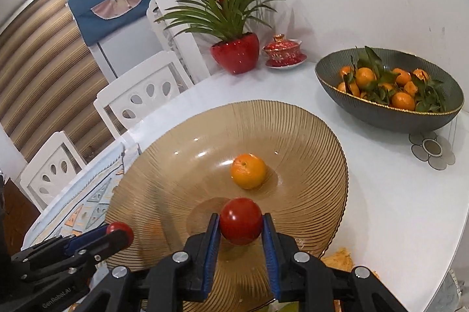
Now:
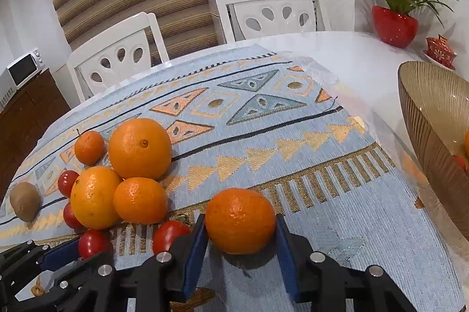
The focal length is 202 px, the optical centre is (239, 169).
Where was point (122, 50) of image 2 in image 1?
[53, 166]
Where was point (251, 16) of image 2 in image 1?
[124, 108]
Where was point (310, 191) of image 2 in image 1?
hidden
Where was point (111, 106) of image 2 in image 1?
[51, 221]
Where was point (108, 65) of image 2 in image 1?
[48, 180]
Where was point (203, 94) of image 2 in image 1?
[81, 210]
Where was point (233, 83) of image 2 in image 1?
[92, 197]
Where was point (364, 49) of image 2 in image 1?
[198, 103]
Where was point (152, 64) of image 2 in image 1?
[75, 170]
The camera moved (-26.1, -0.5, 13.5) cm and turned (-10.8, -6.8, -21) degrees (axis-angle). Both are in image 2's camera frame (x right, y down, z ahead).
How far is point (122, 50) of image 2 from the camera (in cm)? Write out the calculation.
Same point in image 1: (53, 166)
Lens distortion: too large to triangulate
Depth ≈ 51.5 cm
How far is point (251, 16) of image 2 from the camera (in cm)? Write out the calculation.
Same point in image 1: (124, 108)
Lens distortion: too large to triangulate
Depth ≈ 48.4 cm
